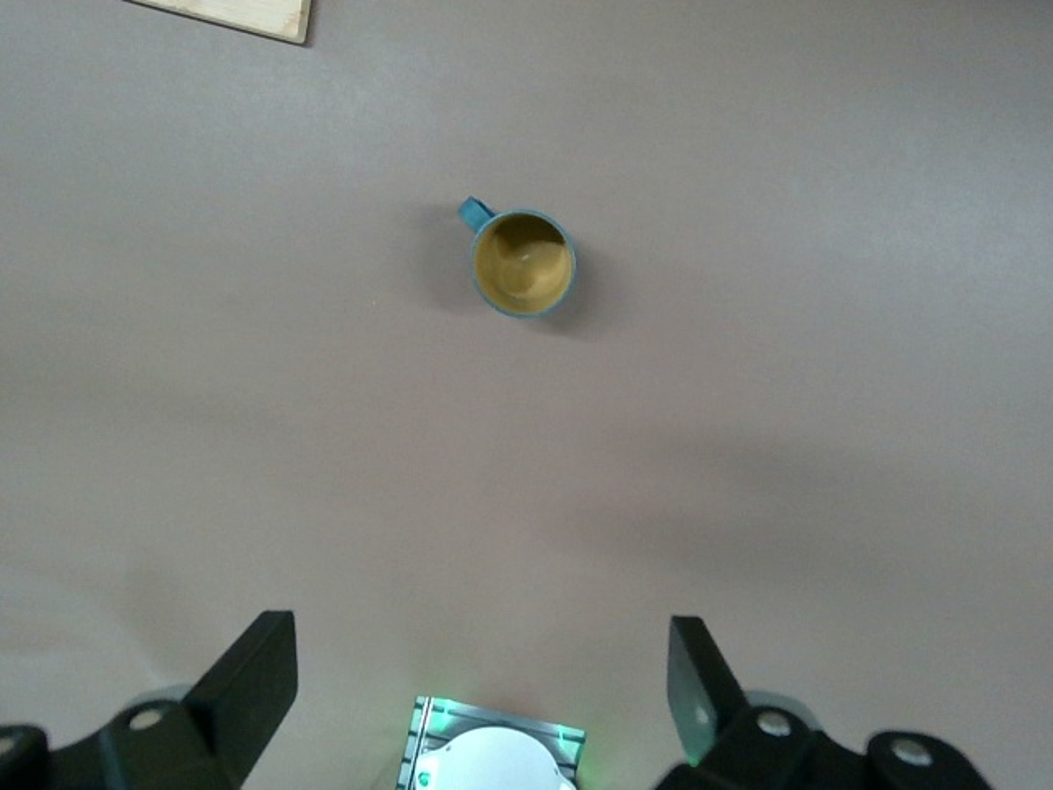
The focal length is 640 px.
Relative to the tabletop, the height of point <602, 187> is 0.0 centimeters.
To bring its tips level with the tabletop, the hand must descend 45.7 centimeters.
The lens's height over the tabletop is 60.0 centimeters.
